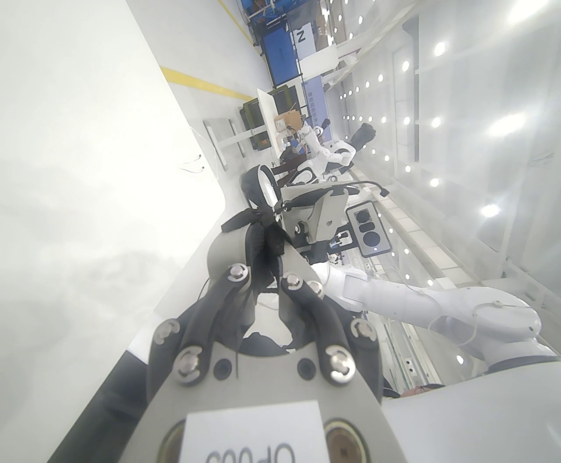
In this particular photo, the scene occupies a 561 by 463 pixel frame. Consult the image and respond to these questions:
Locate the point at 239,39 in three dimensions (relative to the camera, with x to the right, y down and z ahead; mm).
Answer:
(-585, -3617, 3709)

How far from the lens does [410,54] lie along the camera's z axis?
4656mm

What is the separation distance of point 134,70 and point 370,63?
784.9 cm

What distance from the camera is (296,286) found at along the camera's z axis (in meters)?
0.089

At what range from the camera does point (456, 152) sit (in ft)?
13.837

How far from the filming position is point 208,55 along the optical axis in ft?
7.530

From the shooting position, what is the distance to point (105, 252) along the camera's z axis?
0.253 m

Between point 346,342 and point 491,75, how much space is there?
5.747 meters

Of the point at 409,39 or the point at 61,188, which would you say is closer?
the point at 61,188

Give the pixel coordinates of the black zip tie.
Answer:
(271, 223)

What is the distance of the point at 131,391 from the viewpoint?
266 mm

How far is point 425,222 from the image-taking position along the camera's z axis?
530.0 centimetres

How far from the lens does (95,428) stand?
0.713 ft

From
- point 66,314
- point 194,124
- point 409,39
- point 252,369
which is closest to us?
point 252,369

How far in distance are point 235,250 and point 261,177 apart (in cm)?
232.7

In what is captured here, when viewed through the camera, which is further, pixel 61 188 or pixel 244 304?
pixel 61 188

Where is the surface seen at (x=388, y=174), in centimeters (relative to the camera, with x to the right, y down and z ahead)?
(373.0, -175.8, 616.7)

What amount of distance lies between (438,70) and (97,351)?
6.529 m
